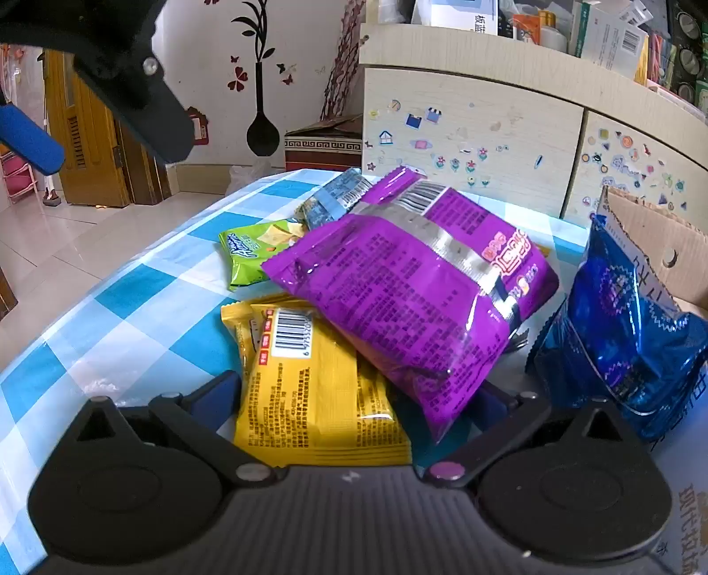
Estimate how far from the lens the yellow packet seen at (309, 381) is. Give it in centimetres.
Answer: Looks like 12.0 cm.
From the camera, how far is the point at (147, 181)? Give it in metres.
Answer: Maybe 1.020 m.
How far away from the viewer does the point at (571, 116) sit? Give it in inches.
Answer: I'd estimate 10.3 in.
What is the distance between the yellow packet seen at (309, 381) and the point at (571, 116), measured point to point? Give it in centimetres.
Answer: It's about 37.6 cm.
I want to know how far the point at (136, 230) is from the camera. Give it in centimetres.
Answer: Somewhere near 92.1 cm.
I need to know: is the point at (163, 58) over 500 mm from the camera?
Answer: yes
